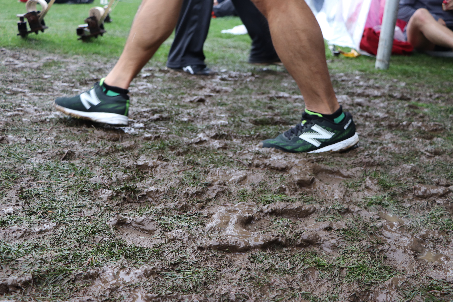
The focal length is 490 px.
The maximum extent of the black and green running shoe near (316, 136) is roughly 0.29 meters.
The physical width of the black and green running shoe near (316, 136) comes out to 0.11 meters.
The distance from the white shoe sole near (95, 116) to the black shoelace near (296, 129) is 0.63 meters.
Measured point to point, the black ankle sock near (329, 117) and the black and green running shoe near (316, 136) are 0.07 meters apart.
